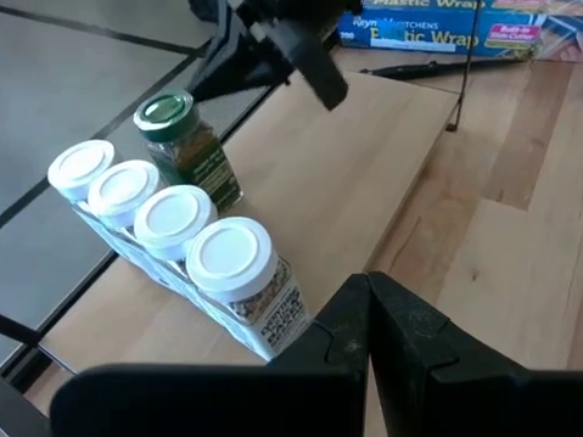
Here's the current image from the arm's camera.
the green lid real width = 1.6 inches
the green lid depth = 10.9 inches
